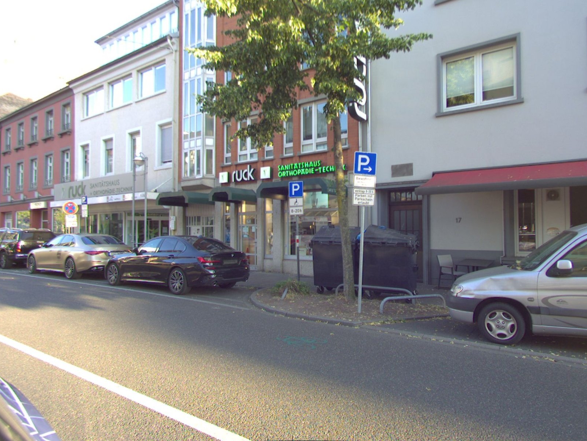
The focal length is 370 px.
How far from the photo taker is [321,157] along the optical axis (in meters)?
12.0

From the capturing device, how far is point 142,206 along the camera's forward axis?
1709 cm

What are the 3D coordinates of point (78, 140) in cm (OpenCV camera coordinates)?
(-1250, -453, 2181)

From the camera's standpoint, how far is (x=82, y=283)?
36.8 feet

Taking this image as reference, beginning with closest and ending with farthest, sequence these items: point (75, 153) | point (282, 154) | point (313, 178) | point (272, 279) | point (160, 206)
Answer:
point (313, 178) < point (272, 279) < point (282, 154) < point (160, 206) < point (75, 153)

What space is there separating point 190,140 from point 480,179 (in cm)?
1143

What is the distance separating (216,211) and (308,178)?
4.50 m

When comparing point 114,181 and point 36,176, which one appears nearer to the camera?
point 114,181

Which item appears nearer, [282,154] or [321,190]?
[321,190]

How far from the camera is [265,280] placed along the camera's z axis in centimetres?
1152

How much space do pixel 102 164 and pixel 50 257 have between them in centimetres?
839

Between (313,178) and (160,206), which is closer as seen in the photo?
(313,178)

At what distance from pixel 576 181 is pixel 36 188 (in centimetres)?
2884

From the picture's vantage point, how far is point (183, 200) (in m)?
15.8

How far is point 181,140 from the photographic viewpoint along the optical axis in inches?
634

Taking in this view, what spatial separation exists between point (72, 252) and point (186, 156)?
6.00 metres

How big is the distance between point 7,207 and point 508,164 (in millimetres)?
32423

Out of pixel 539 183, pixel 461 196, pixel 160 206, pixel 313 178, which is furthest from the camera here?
pixel 160 206

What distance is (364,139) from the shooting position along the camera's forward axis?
1117cm

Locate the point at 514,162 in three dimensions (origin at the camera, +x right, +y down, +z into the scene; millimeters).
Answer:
(5434, -1389, 8788)

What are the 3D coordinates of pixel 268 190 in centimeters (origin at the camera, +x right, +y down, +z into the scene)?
(-81, -94, 1204)

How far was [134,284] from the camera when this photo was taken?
1107cm

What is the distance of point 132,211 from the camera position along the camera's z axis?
18225 millimetres
